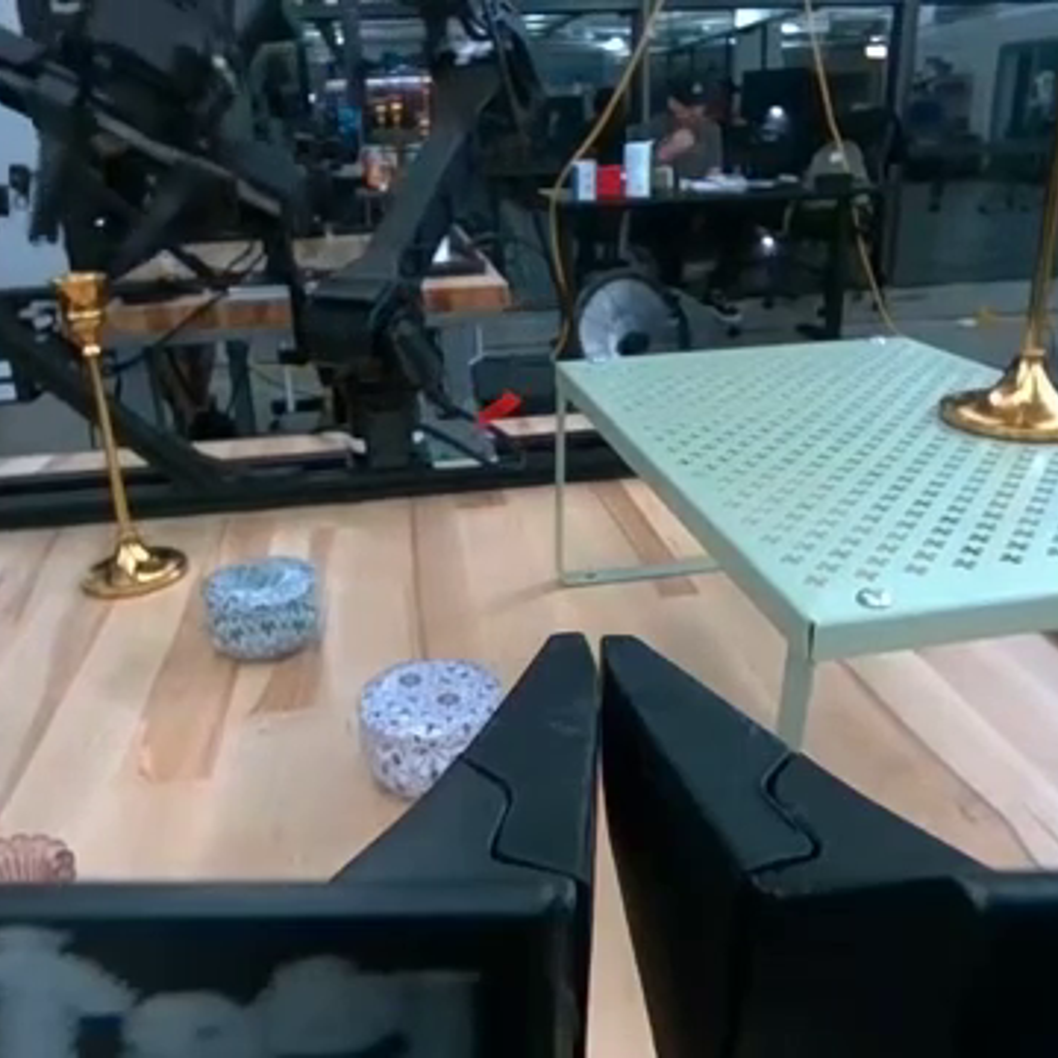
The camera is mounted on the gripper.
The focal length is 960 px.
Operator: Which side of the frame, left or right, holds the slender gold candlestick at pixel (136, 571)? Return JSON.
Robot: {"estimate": "left"}
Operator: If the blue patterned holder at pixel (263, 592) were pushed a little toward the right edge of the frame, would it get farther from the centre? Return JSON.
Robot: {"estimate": "no"}
